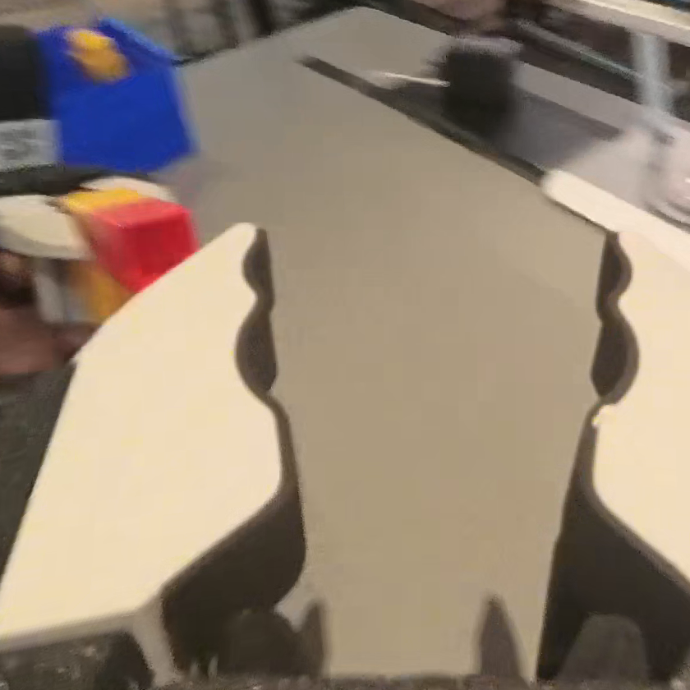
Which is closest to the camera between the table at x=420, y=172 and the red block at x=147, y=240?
red block
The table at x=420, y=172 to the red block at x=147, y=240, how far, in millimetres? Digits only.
369
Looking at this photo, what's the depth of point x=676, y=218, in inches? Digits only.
19.0
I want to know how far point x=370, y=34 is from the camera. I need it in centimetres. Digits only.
87.1
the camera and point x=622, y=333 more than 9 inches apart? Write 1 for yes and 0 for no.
0
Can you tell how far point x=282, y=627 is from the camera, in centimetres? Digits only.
33.4
